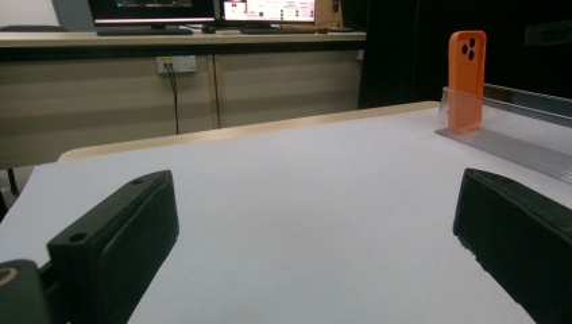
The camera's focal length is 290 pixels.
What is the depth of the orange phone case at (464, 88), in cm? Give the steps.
Real size ≈ 15.1 cm
Endpoints: (462, 130), (468, 32)
Size in the image = √((468 − 462)² + (130 − 32)²) = 98 px
Depth = focal length × real size ÷ size in the image = 290 × 15.1 ÷ 98 = 44.7 cm
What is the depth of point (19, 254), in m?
0.230
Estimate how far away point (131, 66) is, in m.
1.266
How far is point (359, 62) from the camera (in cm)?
182.6
